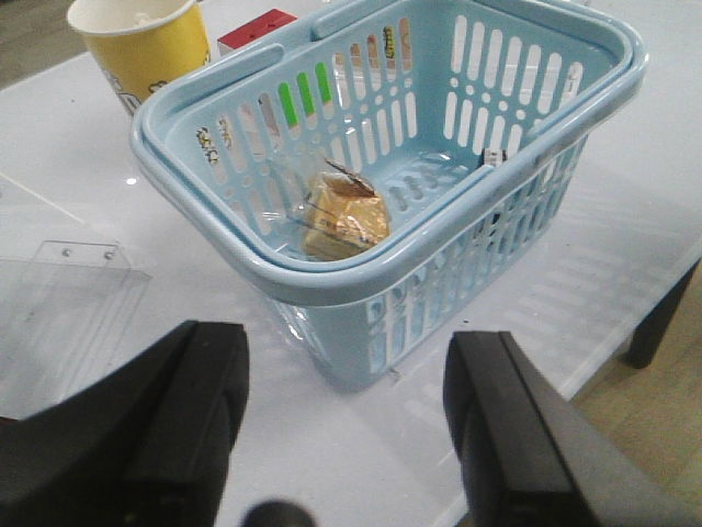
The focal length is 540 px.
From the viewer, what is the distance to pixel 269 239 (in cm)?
50.0

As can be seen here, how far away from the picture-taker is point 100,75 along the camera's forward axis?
2.506ft

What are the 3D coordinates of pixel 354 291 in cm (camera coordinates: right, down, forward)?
(0.1, 2.5, 25.9)

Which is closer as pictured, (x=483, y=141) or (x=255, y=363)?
(x=255, y=363)

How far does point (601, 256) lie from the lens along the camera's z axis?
47.8 centimetres

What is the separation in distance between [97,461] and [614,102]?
34.5cm

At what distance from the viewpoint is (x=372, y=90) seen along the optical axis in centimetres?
49.3

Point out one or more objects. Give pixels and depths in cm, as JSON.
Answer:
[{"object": "red box", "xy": [258, 22], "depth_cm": 62.9}, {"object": "bread packet", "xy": [342, 214], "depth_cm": 44.8}, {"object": "yellow paper cup", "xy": [144, 37], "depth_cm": 47.1}]

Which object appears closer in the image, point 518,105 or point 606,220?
point 518,105

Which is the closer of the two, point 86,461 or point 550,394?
point 86,461

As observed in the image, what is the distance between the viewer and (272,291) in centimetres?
26.7

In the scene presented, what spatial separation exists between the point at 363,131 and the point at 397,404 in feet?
0.846

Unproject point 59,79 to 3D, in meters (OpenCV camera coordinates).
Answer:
(-0.414, -0.226, 0.768)

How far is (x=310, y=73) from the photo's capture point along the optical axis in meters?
0.440

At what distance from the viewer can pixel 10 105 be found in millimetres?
737

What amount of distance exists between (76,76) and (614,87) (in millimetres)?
717

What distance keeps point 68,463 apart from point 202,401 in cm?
2.2

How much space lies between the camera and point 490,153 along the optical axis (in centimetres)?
48.0
